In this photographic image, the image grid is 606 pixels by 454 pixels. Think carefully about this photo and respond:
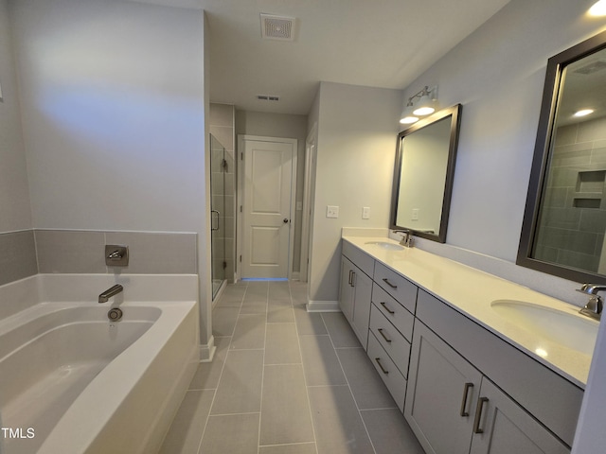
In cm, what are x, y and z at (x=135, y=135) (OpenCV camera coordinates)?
(-109, -59, 152)

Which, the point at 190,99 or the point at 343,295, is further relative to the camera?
the point at 343,295

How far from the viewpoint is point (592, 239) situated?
0.98 m

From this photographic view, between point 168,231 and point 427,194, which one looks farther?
point 427,194

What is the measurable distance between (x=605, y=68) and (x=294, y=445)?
7.24ft

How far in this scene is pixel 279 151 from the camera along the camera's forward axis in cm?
331

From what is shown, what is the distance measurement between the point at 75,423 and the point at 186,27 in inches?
80.8

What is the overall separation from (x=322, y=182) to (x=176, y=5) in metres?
1.65

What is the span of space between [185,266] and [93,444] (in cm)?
102

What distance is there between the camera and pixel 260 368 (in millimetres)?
1720

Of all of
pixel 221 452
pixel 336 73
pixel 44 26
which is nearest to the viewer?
pixel 221 452

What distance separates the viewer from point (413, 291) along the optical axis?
49.4 inches

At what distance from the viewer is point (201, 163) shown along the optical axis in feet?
5.23

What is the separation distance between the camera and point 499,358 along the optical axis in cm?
79

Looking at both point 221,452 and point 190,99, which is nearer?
point 221,452

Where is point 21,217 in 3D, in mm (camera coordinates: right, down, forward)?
(-1729, -61, 1438)

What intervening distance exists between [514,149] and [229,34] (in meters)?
2.00

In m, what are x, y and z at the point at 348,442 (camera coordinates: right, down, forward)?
(0.24, 1.14, 1.24)

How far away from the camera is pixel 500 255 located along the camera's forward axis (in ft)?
4.44

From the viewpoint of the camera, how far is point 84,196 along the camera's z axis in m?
1.53

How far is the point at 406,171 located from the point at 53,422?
290 cm

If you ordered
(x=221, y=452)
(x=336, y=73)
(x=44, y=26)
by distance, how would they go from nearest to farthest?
(x=221, y=452), (x=44, y=26), (x=336, y=73)

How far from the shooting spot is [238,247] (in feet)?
11.2
